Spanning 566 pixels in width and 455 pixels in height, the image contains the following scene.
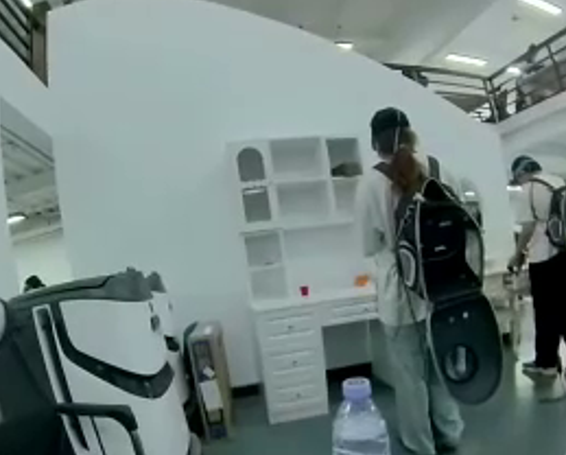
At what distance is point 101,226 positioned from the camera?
7.408ft

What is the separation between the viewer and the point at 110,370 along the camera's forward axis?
0.960 m

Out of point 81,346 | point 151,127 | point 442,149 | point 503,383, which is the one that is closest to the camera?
point 81,346

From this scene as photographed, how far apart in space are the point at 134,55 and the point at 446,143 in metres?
2.648

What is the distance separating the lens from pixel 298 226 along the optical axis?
2.369m

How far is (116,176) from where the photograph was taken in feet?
7.661

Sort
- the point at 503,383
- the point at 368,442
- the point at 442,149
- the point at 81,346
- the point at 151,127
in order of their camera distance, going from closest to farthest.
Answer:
the point at 368,442, the point at 81,346, the point at 503,383, the point at 151,127, the point at 442,149

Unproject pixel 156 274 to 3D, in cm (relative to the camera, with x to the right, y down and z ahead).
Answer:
(-79.8, 27.1, 198.1)

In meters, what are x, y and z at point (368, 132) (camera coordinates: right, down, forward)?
(0.671, -0.765, 2.703)

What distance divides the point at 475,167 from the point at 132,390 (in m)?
3.203

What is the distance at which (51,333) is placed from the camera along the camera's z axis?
36.55 inches

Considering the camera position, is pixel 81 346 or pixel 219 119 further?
pixel 219 119

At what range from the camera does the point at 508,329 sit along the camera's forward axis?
2.557 metres

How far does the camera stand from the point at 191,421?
1657 millimetres

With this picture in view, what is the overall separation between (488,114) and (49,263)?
7.111 metres

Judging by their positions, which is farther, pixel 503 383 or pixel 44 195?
pixel 44 195

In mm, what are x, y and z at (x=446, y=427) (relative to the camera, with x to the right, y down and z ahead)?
(841, 916, 1343)

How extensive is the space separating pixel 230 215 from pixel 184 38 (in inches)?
60.07

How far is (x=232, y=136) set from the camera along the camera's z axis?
8.214ft

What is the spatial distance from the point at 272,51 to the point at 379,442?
2902 mm

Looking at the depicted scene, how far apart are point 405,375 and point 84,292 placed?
1418 mm

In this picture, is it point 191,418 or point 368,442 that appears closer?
point 368,442

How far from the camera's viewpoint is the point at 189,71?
2545 mm
